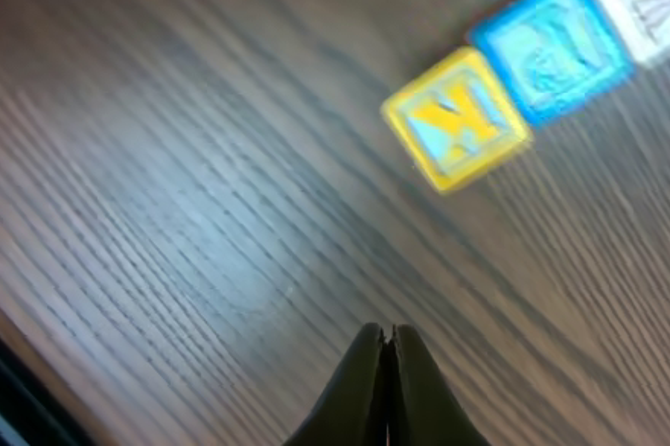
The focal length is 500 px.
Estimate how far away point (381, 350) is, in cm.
8.1
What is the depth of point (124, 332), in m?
0.200
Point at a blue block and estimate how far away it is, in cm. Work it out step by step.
Location: (550, 44)
Opposite edges: (503, 83), (605, 17)
Size in the image = sqrt((605 - 503)^2 + (83 - 17)^2) = 121 px
Actual size: about 2.9 cm
Depth = focal length * actual size / size in the image = 500 * 2.9 / 121 = 12.0 cm
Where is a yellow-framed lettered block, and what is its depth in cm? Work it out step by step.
Location: (456, 121)
Opposite edges: (424, 74), (488, 169)
Size in the image = sqrt((488 - 424)^2 + (169 - 74)^2) = 115 px
Actual size: about 3.1 cm
Depth = focal length * actual size / size in the image = 500 * 3.1 / 115 = 13.5 cm
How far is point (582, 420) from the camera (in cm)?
18.4
